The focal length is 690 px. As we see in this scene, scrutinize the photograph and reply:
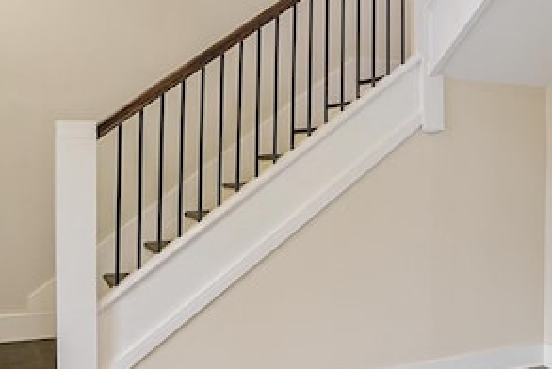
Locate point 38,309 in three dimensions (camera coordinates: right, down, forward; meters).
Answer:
(-1.31, 0.70, 4.13)

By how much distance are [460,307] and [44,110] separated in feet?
8.65

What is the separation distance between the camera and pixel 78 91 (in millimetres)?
4144

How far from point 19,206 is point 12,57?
0.82m

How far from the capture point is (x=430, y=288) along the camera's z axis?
3843 mm

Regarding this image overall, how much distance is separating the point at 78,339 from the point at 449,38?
7.62 feet

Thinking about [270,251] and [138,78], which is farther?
[138,78]

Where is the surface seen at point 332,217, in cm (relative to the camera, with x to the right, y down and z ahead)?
(30, 17, 356)

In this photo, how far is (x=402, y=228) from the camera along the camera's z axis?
374 cm

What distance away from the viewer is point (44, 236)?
4.12m

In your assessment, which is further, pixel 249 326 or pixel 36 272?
pixel 36 272

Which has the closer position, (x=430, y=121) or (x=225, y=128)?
(x=430, y=121)

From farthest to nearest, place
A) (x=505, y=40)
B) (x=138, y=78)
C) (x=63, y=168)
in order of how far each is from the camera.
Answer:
1. (x=138, y=78)
2. (x=505, y=40)
3. (x=63, y=168)

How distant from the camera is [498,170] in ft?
13.1

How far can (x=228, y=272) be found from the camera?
11.0 feet

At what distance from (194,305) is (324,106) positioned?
1709 mm

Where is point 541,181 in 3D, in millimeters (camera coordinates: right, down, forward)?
(1668, -16, 4113)

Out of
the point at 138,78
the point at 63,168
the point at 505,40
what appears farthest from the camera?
the point at 138,78

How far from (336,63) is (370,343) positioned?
6.71ft

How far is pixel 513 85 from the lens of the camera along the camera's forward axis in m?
4.00

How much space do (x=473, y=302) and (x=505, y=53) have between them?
1469 mm

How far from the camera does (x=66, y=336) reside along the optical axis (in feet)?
10.0

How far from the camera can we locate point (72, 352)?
307 centimetres
